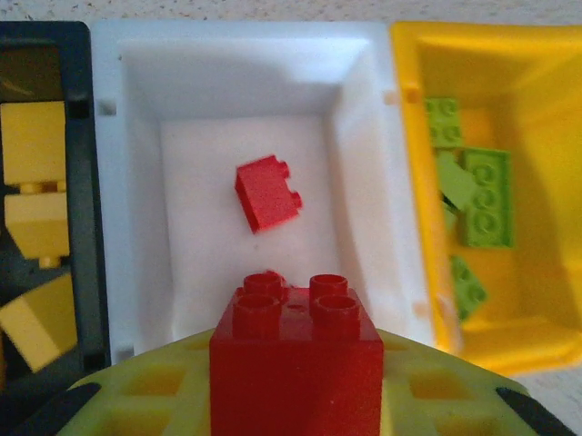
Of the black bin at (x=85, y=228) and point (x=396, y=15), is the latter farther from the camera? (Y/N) Y
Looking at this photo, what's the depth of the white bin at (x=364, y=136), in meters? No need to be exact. Around 0.16 meters.
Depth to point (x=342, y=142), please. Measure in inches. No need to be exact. Around 8 inches.
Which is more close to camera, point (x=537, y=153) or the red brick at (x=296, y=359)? The red brick at (x=296, y=359) is closest.
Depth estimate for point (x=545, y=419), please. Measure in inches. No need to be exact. The depth is 2 inches.
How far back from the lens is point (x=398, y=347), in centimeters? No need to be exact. Around 8 centimeters.
